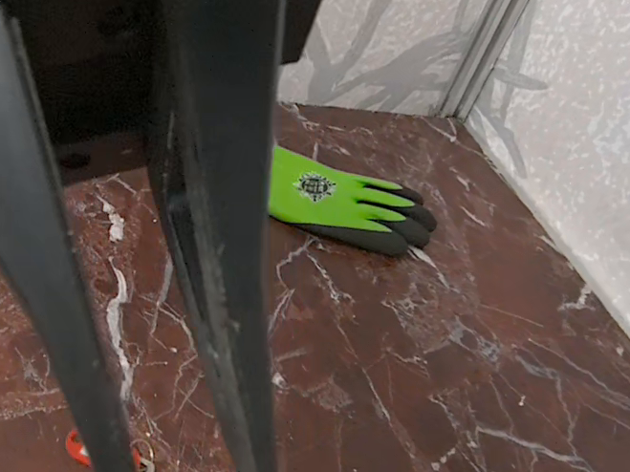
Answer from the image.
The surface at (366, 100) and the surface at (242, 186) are 80.7 centimetres apart.
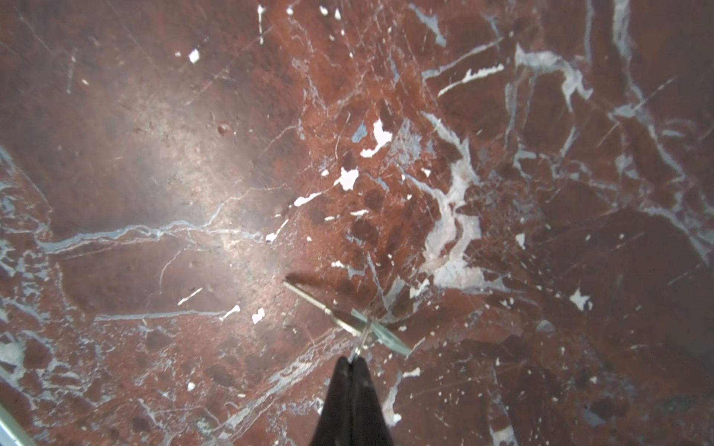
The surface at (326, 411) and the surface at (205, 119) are 11.9 centimetres apart.
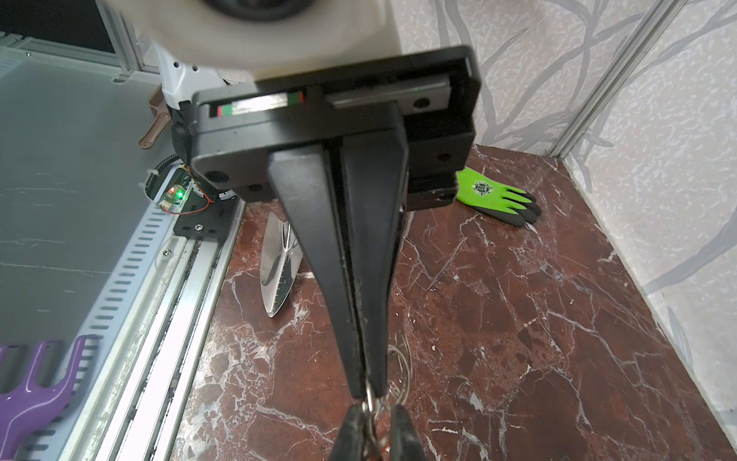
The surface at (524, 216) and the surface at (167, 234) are 60.9 centimetres apart.
